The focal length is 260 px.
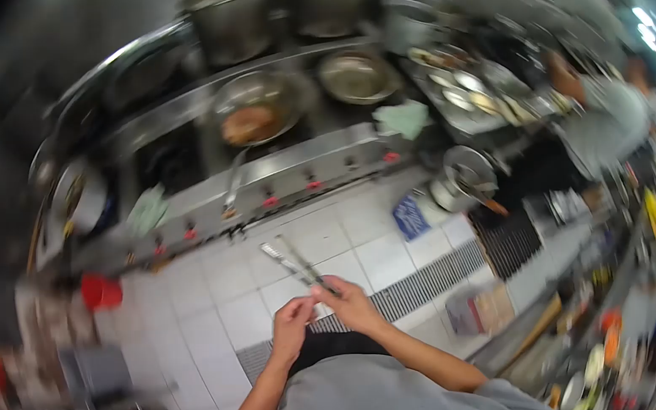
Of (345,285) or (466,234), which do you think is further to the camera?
(466,234)

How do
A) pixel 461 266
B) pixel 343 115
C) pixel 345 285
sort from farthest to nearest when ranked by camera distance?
pixel 461 266, pixel 343 115, pixel 345 285

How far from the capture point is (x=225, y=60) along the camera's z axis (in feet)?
2.814

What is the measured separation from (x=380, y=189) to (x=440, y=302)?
78.3 cm

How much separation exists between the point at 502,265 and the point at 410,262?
29.33 inches

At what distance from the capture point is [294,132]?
0.855 meters

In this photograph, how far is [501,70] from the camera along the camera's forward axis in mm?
1034

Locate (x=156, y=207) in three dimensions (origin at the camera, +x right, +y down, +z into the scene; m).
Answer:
(-0.607, 0.000, 0.771)

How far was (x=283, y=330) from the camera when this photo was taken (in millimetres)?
416

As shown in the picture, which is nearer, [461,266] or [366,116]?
[366,116]

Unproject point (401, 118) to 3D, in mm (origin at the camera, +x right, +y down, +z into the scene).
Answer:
(278, -334, 932)

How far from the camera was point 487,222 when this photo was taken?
1.633 m

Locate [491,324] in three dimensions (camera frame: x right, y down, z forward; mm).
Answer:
(849, 617, 1054)

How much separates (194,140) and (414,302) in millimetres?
1400

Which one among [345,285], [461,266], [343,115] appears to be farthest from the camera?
[461,266]

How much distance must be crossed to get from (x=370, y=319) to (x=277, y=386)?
21.0 centimetres

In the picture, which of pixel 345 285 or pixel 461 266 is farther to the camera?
pixel 461 266

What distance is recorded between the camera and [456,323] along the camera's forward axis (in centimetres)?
130.0

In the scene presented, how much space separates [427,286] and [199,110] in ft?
4.967

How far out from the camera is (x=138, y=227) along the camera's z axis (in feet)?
2.456

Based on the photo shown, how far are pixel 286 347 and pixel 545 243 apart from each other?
6.887ft

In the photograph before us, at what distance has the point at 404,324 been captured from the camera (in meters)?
1.359

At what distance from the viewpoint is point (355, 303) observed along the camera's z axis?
41.1 centimetres
